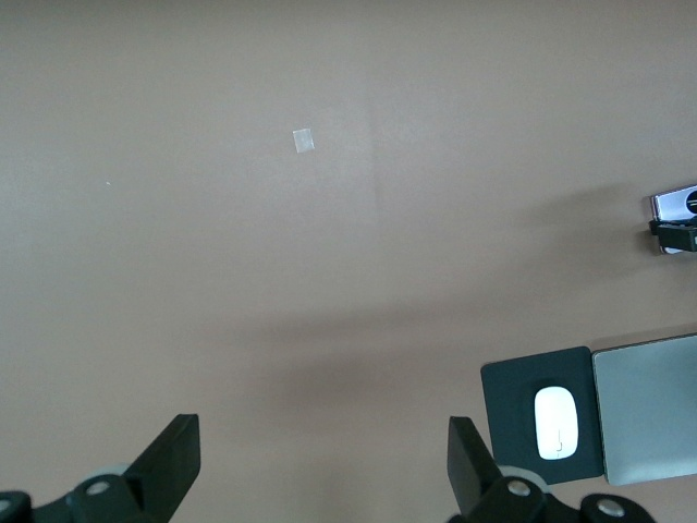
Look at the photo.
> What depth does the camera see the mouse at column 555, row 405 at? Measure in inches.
Roughly 24 in
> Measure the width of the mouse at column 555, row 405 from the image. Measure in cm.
Roughly 6 cm
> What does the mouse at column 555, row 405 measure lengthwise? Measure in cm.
Roughly 11 cm
